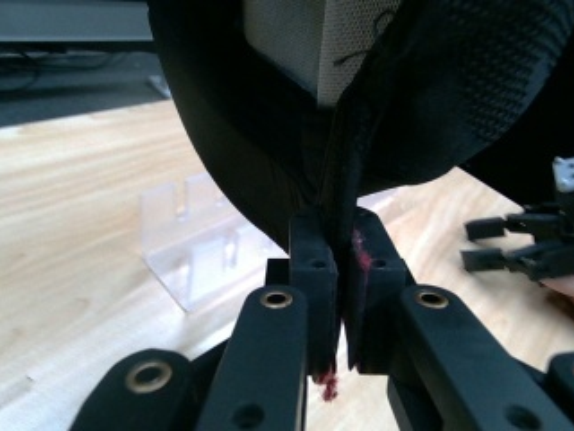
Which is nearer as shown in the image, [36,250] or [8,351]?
[8,351]

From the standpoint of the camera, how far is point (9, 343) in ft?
0.809

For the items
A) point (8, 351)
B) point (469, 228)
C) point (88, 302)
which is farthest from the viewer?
point (469, 228)

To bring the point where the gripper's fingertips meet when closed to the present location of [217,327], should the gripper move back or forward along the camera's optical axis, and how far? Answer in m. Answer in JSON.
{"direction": "forward", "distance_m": 0.178}

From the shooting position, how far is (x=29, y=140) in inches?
15.55

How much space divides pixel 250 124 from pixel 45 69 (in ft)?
6.980

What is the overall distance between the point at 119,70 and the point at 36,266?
1.976 m

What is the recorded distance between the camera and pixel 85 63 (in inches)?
76.91

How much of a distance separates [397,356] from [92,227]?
319 millimetres

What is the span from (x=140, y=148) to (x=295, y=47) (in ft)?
1.175

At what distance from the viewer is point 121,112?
47.3cm

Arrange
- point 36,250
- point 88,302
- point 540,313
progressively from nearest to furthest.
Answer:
point 88,302 < point 36,250 < point 540,313

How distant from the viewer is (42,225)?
321 mm

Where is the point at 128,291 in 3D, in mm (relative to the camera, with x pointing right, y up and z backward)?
(-120, -58, -295)

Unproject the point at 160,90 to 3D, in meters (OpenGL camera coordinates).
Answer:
(-0.634, 0.625, -1.948)

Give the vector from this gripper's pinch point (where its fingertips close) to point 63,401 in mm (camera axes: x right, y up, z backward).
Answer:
(-144, -105, -118)

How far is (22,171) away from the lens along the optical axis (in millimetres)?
362

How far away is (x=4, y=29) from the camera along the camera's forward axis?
4.750 feet

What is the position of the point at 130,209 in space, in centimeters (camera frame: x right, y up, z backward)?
(-14.5, 0.6, -35.9)

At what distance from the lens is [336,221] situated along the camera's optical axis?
0.299 feet

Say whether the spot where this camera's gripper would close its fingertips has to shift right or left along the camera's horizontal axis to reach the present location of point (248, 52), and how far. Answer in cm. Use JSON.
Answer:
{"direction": "left", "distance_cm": 2.5}

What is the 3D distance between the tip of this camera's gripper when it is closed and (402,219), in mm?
357

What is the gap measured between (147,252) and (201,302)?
0.211 ft

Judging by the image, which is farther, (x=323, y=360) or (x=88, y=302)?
(x=88, y=302)

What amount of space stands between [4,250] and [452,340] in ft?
1.105

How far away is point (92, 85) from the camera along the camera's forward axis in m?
1.819
